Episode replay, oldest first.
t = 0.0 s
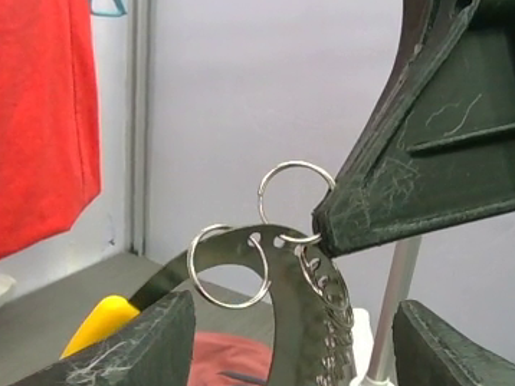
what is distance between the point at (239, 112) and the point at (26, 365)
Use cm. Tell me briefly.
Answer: I'd say 44.6 cm.
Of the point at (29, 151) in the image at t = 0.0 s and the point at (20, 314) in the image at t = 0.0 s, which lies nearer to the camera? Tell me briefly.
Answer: The point at (29, 151) in the image at t = 0.0 s is closer to the camera.
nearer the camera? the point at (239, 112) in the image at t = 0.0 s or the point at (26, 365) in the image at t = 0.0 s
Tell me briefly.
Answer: The point at (26, 365) in the image at t = 0.0 s.
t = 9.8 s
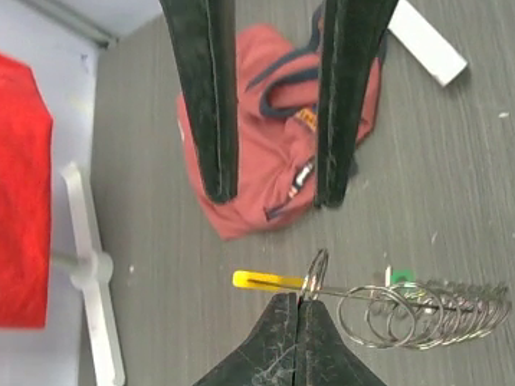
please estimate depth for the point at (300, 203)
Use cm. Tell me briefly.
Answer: Close to 57.2 cm.
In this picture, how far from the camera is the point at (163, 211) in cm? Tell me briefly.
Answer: It's about 74.7 cm away.
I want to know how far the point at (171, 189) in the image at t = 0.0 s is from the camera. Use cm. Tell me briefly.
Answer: Approximately 94.6 cm.
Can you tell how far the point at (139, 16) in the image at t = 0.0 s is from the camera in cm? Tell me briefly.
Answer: About 88.3 cm.
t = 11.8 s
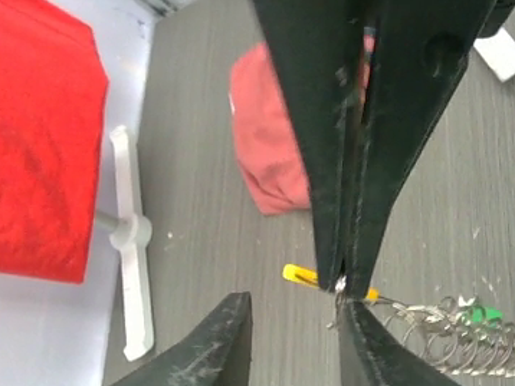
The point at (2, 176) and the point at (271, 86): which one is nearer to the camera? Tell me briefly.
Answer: Looks like the point at (2, 176).
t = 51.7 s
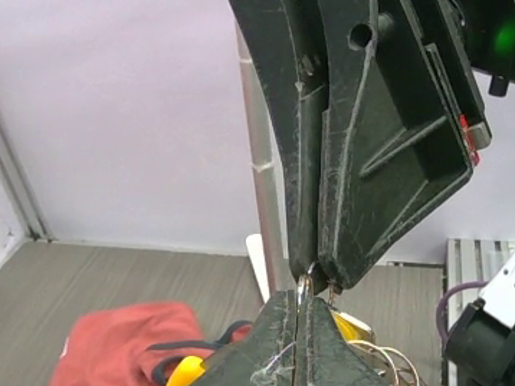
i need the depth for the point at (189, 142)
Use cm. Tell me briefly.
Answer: 86.7 cm from the camera.
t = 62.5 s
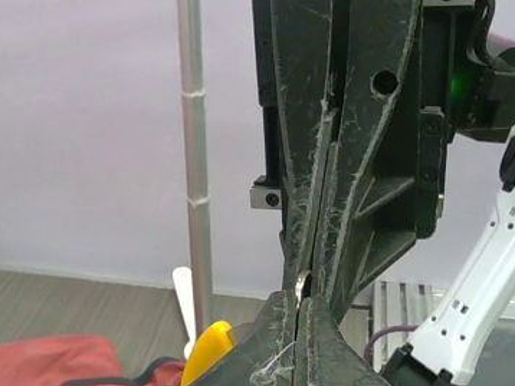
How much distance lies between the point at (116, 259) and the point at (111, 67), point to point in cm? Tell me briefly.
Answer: ~31.3 cm
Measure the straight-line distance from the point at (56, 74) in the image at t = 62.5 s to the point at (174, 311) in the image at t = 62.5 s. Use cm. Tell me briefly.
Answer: I get 36.3 cm.
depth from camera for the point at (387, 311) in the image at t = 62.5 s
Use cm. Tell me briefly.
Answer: The depth is 80.9 cm.
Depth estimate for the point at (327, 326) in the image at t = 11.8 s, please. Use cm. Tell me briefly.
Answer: About 55.9 cm.
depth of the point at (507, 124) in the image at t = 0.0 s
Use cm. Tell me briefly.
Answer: Somewhere near 16.6 cm.
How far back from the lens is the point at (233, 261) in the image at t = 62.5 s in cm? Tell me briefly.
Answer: Close to 88.2 cm.
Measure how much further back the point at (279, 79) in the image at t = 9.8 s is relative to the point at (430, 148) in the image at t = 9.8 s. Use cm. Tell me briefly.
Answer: I'd say 7.9 cm.
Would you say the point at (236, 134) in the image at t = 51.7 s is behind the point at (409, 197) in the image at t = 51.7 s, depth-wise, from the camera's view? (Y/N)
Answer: Y
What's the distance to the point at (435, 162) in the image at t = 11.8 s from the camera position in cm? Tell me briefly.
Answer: The camera is 54.1 cm from the point at (435, 162) in the image at t = 11.8 s.
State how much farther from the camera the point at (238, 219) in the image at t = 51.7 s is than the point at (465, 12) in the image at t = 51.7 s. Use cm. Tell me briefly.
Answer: Roughly 65.0 cm farther from the camera.
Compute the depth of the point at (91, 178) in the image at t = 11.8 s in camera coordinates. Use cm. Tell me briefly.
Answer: 65.2 cm, roughly.
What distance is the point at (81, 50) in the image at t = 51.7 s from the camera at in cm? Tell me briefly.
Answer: About 83.5 cm.
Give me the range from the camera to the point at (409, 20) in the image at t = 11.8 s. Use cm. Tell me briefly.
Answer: It's about 10.1 cm away.
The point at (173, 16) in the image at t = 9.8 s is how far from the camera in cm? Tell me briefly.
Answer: Around 10.0 cm.
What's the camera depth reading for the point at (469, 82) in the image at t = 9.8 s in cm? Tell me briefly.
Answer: It's roughly 51.9 cm from the lens.
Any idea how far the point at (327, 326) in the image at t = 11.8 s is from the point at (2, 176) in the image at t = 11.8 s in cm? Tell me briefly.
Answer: The distance is about 35.7 cm.
